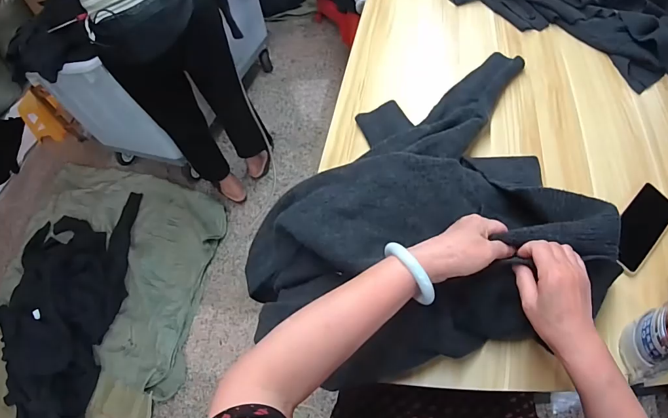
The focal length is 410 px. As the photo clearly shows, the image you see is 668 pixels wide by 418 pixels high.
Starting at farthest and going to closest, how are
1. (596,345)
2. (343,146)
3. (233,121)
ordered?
(233,121)
(343,146)
(596,345)

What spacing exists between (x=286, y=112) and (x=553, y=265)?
5.021ft

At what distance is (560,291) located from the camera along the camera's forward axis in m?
0.331

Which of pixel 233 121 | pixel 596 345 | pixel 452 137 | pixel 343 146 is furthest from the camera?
pixel 233 121

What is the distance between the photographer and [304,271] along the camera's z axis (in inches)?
21.51

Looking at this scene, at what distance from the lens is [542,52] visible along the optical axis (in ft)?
2.287

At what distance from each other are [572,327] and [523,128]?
0.406 meters

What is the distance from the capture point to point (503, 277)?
41.0 centimetres

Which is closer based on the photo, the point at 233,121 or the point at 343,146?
the point at 343,146

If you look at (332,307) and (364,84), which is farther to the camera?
(364,84)

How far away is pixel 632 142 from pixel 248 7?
1545 millimetres

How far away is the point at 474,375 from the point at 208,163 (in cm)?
118.9

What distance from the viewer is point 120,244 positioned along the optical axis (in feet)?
4.960

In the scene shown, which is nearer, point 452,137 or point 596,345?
point 596,345

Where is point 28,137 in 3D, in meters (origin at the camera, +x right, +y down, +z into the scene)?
(-2.057, -0.448, 2.106)

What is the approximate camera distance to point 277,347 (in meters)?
0.313

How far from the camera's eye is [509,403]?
1.772ft

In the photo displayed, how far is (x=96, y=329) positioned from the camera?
1268mm

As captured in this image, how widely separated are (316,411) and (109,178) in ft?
4.749

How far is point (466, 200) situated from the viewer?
492 millimetres

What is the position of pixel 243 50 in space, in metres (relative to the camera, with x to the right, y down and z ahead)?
(-0.415, -0.698, 1.678)

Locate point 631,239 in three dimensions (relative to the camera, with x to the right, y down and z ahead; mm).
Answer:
(435, 49, 478)

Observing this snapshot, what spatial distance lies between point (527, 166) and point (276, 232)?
1.259 feet
